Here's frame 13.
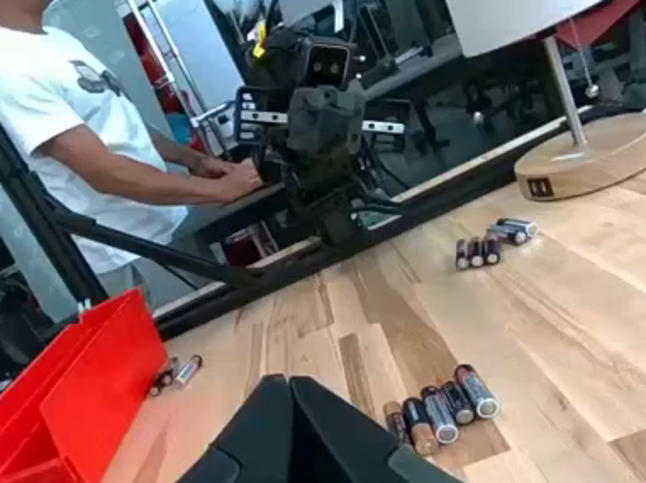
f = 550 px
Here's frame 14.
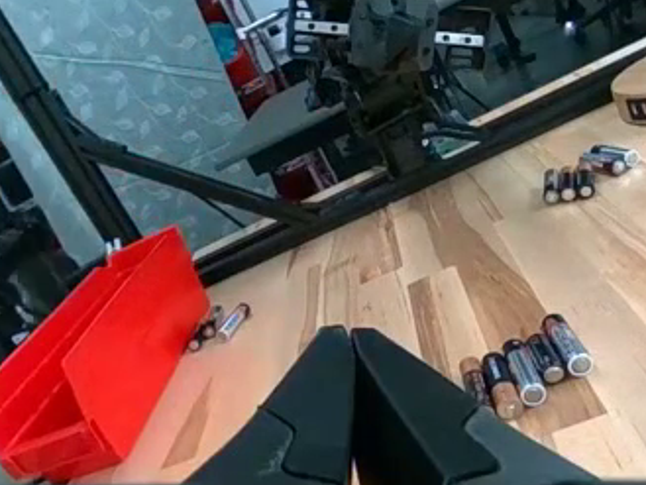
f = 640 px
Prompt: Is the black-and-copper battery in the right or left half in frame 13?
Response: Right.

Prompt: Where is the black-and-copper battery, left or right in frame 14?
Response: Right.

